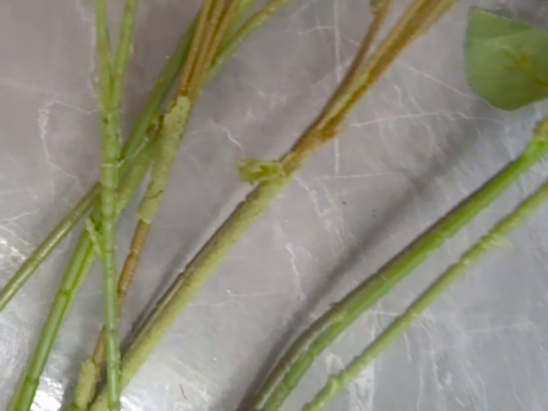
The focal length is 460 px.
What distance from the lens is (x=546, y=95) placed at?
8.46 inches

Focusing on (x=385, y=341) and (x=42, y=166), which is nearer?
(x=42, y=166)

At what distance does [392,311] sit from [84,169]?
15.1 cm

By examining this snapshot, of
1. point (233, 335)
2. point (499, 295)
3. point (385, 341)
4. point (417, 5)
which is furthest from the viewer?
point (499, 295)

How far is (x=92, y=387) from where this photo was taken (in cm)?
16.9

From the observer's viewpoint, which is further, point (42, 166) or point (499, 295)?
point (499, 295)

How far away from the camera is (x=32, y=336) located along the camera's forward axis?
176 mm

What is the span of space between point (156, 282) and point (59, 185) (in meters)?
0.056

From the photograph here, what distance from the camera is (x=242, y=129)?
0.199 metres

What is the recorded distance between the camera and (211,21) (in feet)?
0.540

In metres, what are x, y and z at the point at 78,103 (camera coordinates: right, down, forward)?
(-0.079, -0.038, 0.172)

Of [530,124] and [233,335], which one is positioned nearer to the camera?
[233,335]

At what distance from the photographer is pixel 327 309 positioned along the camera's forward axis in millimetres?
222

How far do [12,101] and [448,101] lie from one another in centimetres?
19.0

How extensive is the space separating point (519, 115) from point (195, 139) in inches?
5.96

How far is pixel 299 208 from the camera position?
21.2 centimetres

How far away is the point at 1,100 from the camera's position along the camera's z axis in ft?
0.528

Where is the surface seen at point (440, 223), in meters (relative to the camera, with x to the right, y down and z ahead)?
(0.070, 0.007, 0.235)

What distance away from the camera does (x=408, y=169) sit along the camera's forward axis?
0.229 m

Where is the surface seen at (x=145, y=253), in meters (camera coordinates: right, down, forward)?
(-0.055, 0.019, 0.189)

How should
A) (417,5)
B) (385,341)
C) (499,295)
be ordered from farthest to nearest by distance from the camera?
(499,295), (385,341), (417,5)

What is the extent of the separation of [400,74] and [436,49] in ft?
0.065

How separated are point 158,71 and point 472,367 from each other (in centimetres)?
19.5
